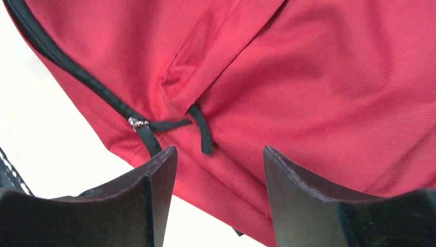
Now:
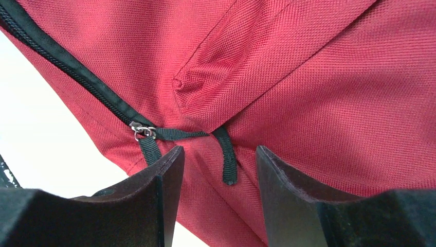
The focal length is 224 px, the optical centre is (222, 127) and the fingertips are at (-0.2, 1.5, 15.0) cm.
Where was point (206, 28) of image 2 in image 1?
[181, 40]
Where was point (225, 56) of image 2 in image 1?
[193, 59]
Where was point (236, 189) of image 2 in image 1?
[213, 158]
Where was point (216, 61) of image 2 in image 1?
[187, 63]
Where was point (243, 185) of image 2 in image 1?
[219, 154]
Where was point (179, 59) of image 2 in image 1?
[163, 66]
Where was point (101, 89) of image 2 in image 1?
[106, 94]
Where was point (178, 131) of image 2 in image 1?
[166, 123]
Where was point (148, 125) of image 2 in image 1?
[143, 120]
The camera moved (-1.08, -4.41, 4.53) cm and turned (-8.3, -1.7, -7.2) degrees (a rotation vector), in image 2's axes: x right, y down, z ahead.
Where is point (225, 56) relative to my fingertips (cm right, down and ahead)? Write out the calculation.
Match in image 1: (193, 59)
Lens distortion: small
Without the rotation = (193, 59) rotated by (8.3, 1.7, 7.2) degrees = (210, 19)
Parallax in y = 19 - 56 = -37 px
Pixels from centre = 19 - 127 = -108 px
Depth = (focal length * move down - pixels from centre * move ahead) / parallax = (224 * (-4.41) - (-108) * 4.53) / (-37) = (-987.84 - (-489.24)) / (-37) = -498.6 / (-37) = 13.5 cm
Right of the camera = (x - centre x) * depth / focal length = (225 - 222) * 13.5 / 224 = 0.2 cm
Down from the camera = (y - centre y) * depth / focal length = (56 - 127) * 13.5 / 224 = -4.3 cm
From the fingertips = (right, down, depth) - fingertips = (0.2, -4.3, 13.5) - (-0.2, 1.5, 15.0) = (0.4, -5.8, -1.5) cm
Is that point where the fingertips would close? no
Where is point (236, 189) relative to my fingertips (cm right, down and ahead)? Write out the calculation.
Match in image 1: (213, 158)
Lens distortion: small
Without the rotation = (213, 158) rotated by (8.3, 1.7, 7.2) degrees = (218, 124)
Parallax in y = 124 - 189 = -65 px
Pixels from centre = 124 - 127 = -3 px
Depth = (focal length * move down - pixels from centre * move ahead) / parallax = (224 * (-4.41) - (-3) * 4.53) / (-65) = (-987.84 - (-13.59)) / (-65) = -974.25 / (-65) = 15.0 cm
Right of the camera = (x - centre x) * depth / focal length = (236 - 222) * 15.0 / 224 = 0.9 cm
Down from the camera = (y - centre y) * depth / focal length = (189 - 127) * 15.0 / 224 = 4.2 cm
From the fingertips = (right, down, depth) - fingertips = (0.9, 4.2, 15.0) - (-0.2, 1.5, 15.0) = (1.1, 2.7, 0.0) cm
Is that point where the fingertips would close? maybe
